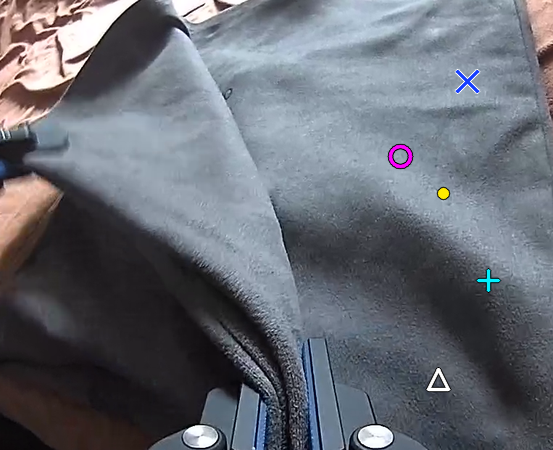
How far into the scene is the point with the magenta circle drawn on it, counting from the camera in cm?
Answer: 21.5 centimetres.
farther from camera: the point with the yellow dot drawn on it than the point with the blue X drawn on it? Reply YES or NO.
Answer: NO
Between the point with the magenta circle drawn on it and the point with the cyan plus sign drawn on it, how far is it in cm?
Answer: About 7.9 centimetres, straight-line.
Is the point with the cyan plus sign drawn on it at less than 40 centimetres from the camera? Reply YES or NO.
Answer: YES
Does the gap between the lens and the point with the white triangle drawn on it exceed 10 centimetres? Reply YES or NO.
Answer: YES
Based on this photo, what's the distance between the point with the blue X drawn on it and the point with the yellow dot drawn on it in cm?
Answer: Estimated: 8.5 centimetres.
